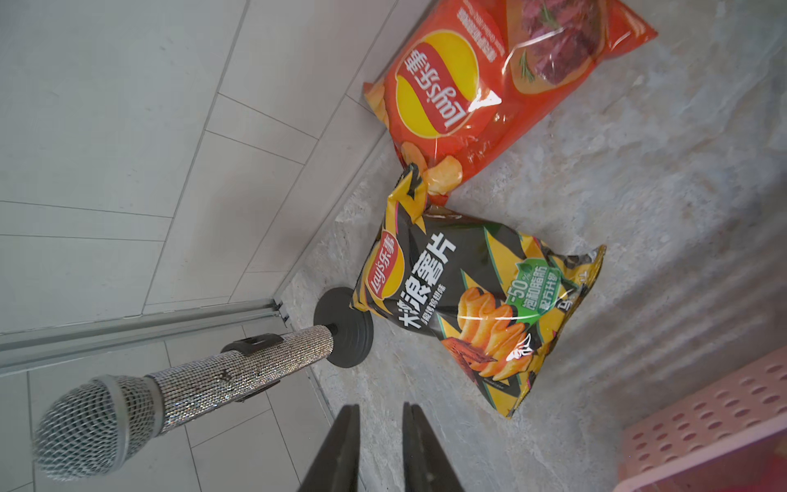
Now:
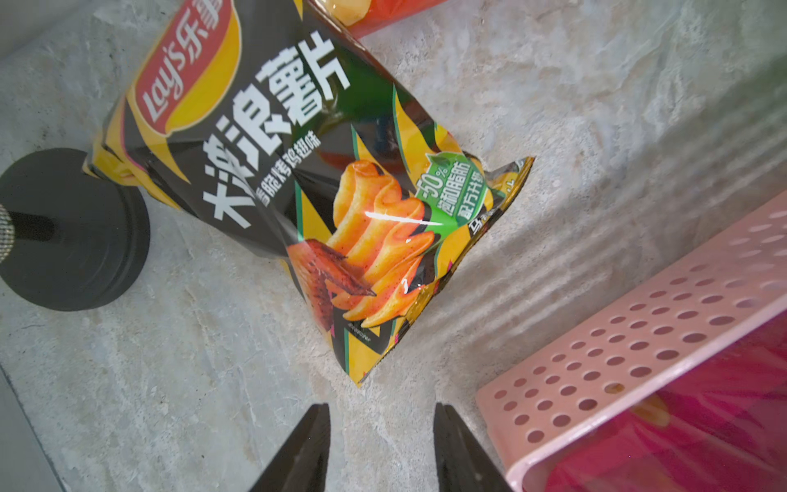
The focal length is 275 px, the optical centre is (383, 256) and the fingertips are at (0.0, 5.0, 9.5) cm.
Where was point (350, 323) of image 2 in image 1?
[485, 378]
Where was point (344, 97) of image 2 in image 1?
[454, 256]
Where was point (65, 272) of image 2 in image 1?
[343, 348]
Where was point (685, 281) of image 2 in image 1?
out of view
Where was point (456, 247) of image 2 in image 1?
[554, 321]
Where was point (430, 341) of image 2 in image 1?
[565, 386]
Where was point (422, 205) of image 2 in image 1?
[510, 308]
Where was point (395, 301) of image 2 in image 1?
[512, 363]
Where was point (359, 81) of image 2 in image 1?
[461, 242]
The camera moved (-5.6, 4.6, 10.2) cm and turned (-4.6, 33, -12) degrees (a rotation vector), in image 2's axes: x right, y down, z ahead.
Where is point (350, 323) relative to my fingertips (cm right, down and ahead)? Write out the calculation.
Match in image 1: (485, 378)
Lens distortion: small
Corrected for the turn = (485, 378) rotated by (4.6, -33, 12) degrees = (298, 352)
Disparity in x = 298 - 350 = -52 px
Pixels from centre = 298 - 383 = -85 px
Depth = (focal length × move right - pixels from centre × move ahead) / disparity = (275 × (-5.6) - (-85) × 10.2) / (-52) = (-1540 - (-867)) / (-52) = -673 / (-52) = 12.9 cm
Right of the camera ≈ -1.6 cm
Down from the camera ≈ 2.9 cm
Offset = (right, down, depth) - fingertips = (-1.6, 2.9, 12.9) - (0.0, 5.0, 9.5) = (-1.6, -2.1, 3.4) cm
Between the fingers? no
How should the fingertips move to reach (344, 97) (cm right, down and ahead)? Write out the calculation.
Match in image 1: (454, 256)
Lens distortion: small
Corrected for the turn = (454, 256) rotated by (4.6, -33, 12) degrees = (293, 231)
Disparity in y = 231 - 97 = 134 px
Pixels from centre = 231 - 256 = -25 px
Depth = (focal length × move down - pixels from centre × move ahead) / disparity = (275 × 4.6 - (-25) × 10.2) / 134 = (1265 - (-255)) / 134 = 1520 / 134 = 11.3 cm
Right of the camera ≈ -1.6 cm
Down from the camera ≈ -6.1 cm
Offset = (right, down, depth) - fingertips = (-1.6, -6.1, 11.3) - (0.0, 5.0, 9.5) = (-1.6, -11.1, 1.8) cm
Between the fingers? no
